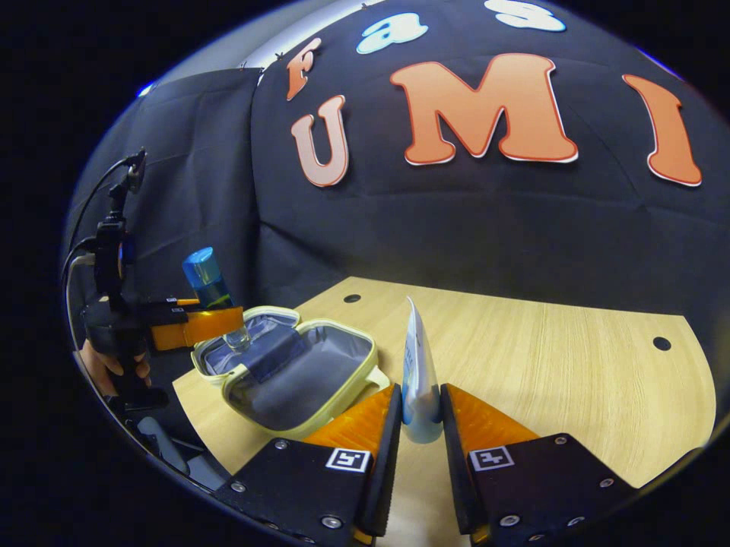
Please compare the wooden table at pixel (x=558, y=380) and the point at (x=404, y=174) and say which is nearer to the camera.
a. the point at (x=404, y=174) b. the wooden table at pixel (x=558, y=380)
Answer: b. the wooden table at pixel (x=558, y=380)
